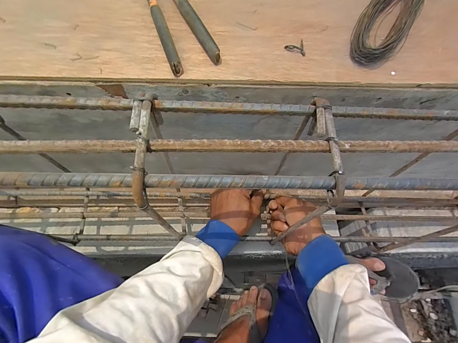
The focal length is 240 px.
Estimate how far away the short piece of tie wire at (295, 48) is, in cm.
29.6
